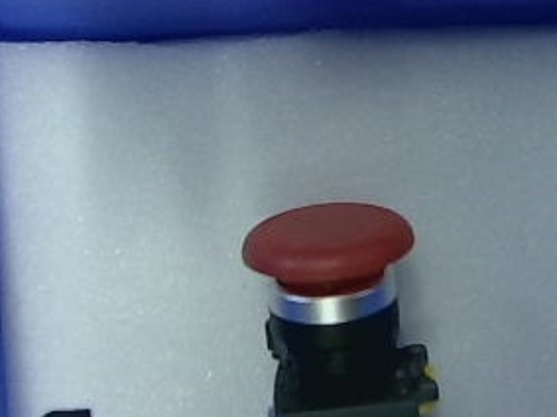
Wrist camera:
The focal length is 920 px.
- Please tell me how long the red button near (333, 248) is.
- My estimate is 3.7 cm.
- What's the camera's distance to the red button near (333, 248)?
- 19.9 cm or so.
